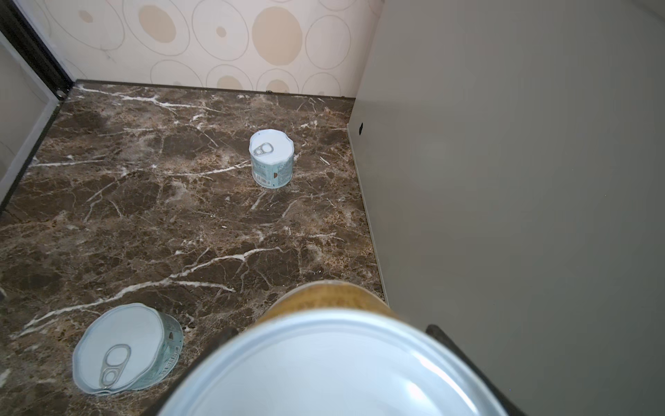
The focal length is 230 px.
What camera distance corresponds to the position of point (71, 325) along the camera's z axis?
0.280 metres

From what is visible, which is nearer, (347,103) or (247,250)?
(247,250)

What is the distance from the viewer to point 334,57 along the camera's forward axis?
0.551 meters

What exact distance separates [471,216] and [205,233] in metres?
0.355

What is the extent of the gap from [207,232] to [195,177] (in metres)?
0.105

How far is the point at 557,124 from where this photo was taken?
13.7 cm

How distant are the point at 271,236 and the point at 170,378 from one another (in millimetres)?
200

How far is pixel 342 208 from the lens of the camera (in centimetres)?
43.2

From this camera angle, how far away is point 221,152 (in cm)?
44.3

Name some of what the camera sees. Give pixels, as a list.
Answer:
- orange can [331, 367]

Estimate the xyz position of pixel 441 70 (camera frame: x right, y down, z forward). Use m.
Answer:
(0.112, -0.128, 0.232)

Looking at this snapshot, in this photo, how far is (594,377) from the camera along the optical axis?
12.4cm

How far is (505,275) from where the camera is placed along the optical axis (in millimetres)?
172

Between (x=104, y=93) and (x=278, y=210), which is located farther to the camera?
(x=104, y=93)

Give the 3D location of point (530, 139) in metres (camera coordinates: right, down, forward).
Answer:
(0.132, -0.042, 0.152)

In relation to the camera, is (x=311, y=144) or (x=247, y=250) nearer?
(x=247, y=250)

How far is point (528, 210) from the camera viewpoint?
15.5 cm

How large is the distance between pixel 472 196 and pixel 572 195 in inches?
2.73
